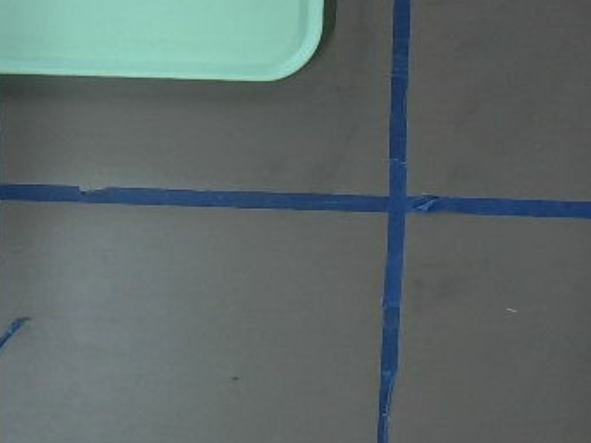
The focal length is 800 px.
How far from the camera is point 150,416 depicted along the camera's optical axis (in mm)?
502

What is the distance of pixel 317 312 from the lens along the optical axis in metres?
0.490

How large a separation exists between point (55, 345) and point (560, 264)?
0.311 m

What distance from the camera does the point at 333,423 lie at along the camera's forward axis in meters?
0.497

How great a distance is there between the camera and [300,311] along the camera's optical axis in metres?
0.490

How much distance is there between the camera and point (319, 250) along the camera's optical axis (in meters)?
0.486

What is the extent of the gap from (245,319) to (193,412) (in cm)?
6.6

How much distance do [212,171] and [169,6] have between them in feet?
0.330

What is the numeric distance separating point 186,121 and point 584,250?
252 mm

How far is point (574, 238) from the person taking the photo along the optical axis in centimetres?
47.7

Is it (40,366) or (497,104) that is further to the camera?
(40,366)

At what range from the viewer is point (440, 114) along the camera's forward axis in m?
0.473

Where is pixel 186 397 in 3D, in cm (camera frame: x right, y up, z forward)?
(-6.6, -10.7, 49.9)

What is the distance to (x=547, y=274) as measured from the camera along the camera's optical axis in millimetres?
481

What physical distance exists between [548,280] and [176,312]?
0.227 metres

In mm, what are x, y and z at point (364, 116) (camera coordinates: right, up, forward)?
(41, 63, 475)

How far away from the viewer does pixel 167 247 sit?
1.606ft

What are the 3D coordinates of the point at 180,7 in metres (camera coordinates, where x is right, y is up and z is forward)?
(-0.068, 0.126, 0.471)

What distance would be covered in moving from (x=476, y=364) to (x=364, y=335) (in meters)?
0.071
